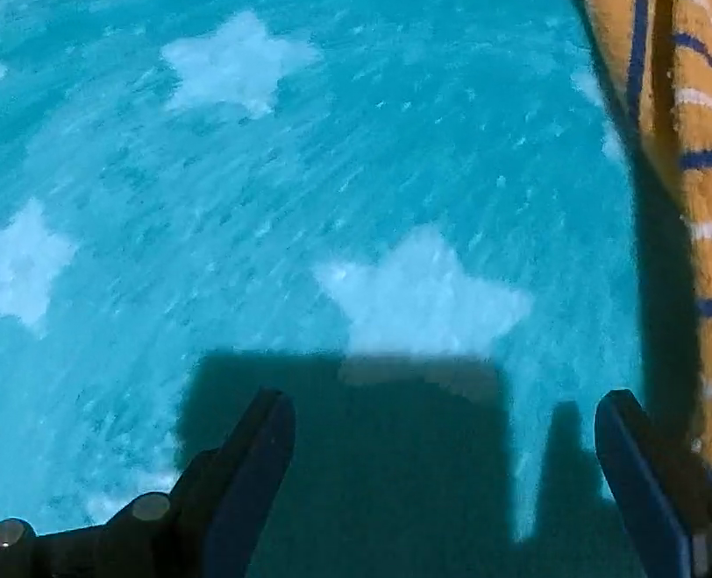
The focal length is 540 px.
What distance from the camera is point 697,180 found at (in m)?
0.118

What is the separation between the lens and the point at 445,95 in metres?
0.170

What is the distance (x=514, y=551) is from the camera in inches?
5.19

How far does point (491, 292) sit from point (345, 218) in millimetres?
49

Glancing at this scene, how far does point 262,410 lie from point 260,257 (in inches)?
2.76

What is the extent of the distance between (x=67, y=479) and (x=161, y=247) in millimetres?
86

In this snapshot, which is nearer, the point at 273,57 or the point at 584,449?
the point at 584,449

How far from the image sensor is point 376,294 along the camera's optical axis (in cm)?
15.6

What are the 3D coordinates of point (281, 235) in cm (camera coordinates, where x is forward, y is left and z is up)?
(16.6, 2.3, 1.6)

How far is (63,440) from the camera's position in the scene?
161 mm

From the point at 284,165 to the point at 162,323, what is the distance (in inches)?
2.52

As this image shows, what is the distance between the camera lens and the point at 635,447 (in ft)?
0.283

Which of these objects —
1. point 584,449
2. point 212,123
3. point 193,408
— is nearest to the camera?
point 584,449

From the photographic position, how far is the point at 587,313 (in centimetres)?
14.5

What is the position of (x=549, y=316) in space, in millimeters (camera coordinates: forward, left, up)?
(147, -55, -8)

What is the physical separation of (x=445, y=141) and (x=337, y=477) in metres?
0.107

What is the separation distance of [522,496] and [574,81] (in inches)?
5.35

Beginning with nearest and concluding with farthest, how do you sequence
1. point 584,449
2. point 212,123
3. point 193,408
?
point 584,449
point 193,408
point 212,123

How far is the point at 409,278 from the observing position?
156mm

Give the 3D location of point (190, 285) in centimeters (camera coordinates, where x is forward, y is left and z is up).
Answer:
(16.7, 5.3, 0.1)

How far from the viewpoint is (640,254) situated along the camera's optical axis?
147mm

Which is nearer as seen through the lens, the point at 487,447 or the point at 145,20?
the point at 487,447
